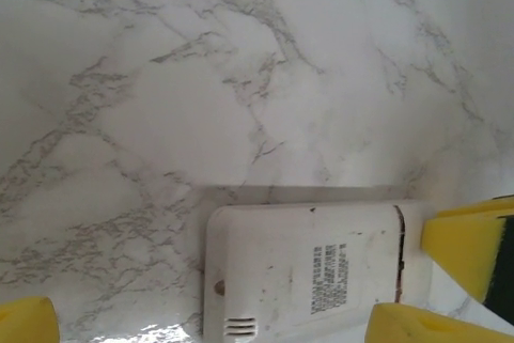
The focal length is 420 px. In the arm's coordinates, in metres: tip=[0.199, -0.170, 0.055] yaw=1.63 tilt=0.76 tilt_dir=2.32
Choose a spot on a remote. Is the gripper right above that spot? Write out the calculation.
Remote: at (311, 277)
Where the gripper would land: (127, 276)
Gap right in the picture ≈ 0.064 m
Gap up in the picture ≈ -0.006 m
Picture right, in the arm's axes = (cos(yaw), sin(yaw)) = (cos(1.63), sin(1.63)) = (-0.059, 0.998)
Picture up, in the arm's axes = (-sin(yaw), cos(yaw)) = (-0.998, -0.059)
Move = gap right × picture right + gap up × picture up = 0.064 × (-0.059, 0.998) + (-0.006) × (-0.998, -0.059) = (0.002, 0.064) m
New position = tip + move = (0.199, -0.170) + (0.002, 0.064) = (0.201, -0.106) m
Distance to move = √(0.002² + 0.064²) = 0.064 m
Lined up (within 0.02 m)? 0.064 ≥ 0.02, so no
